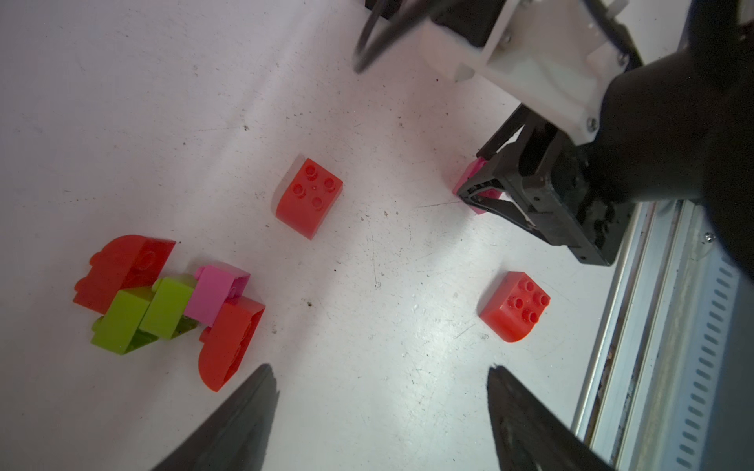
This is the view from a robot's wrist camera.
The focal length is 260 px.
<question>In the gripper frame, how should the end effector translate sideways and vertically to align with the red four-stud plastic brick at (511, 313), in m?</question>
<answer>0.107 m to the right / 0.060 m down</answer>
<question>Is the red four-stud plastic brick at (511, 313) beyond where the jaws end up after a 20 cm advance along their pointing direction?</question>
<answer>No</answer>
